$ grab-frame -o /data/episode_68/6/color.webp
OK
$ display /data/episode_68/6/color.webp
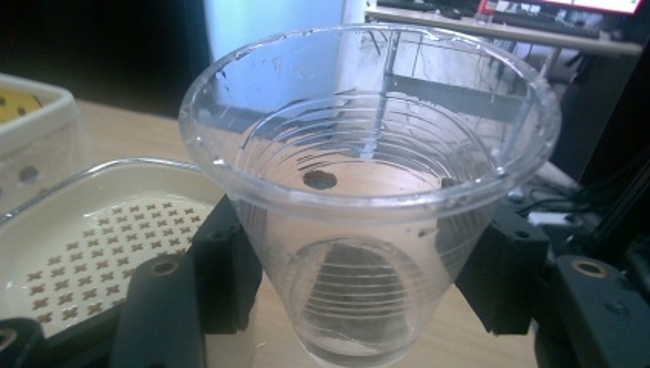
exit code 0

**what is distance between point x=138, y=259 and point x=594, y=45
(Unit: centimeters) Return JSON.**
{"estimate_cm": 167.1}

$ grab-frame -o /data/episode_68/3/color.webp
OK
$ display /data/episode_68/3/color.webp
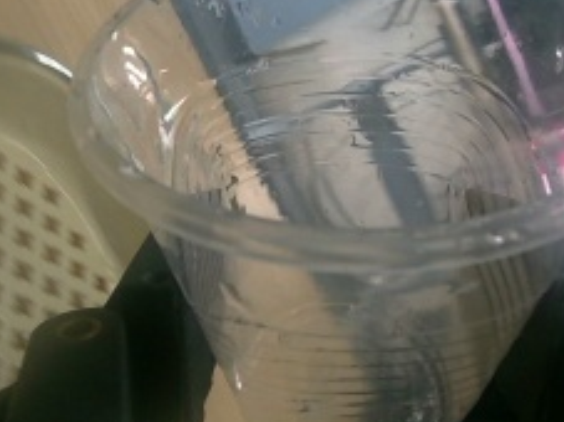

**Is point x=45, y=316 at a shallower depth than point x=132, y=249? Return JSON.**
{"estimate": true}

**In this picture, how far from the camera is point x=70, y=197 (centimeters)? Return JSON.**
{"estimate_cm": 20.3}

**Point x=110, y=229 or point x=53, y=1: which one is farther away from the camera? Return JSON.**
{"estimate": "point x=53, y=1"}

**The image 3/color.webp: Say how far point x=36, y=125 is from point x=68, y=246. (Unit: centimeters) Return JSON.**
{"estimate_cm": 4.4}

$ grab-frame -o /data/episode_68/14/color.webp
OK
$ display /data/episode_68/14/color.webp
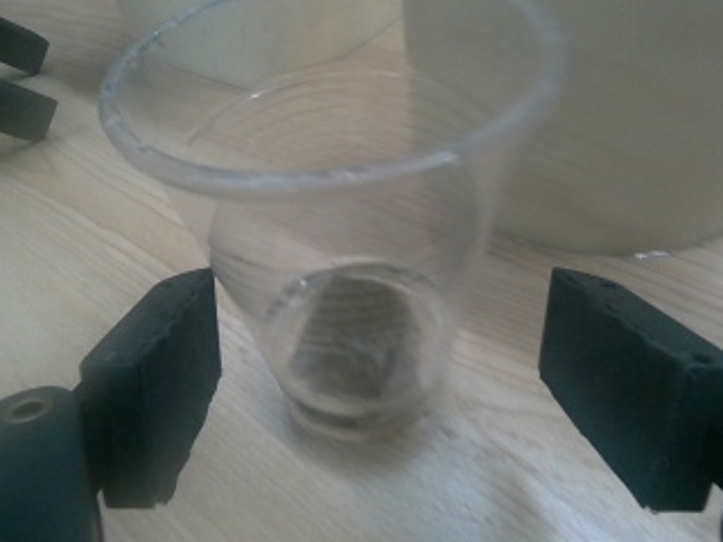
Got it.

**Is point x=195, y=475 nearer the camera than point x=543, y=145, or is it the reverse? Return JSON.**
{"estimate": "point x=195, y=475"}

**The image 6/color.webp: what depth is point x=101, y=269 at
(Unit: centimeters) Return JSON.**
{"estimate_cm": 19.8}

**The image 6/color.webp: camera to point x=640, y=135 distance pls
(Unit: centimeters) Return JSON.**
{"estimate_cm": 131.9}

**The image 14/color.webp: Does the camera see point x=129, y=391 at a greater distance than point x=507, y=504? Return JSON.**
{"estimate": false}

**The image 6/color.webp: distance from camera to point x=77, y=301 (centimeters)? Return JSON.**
{"estimate_cm": 17.9}

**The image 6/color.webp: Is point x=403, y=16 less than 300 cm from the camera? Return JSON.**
{"estimate": true}

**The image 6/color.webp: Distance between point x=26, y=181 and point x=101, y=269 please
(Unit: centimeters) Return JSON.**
{"estimate_cm": 12.6}

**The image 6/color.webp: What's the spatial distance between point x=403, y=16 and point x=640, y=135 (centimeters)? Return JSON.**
{"estimate_cm": 105.7}

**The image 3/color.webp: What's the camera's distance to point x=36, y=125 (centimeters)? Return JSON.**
{"estimate_cm": 19.2}

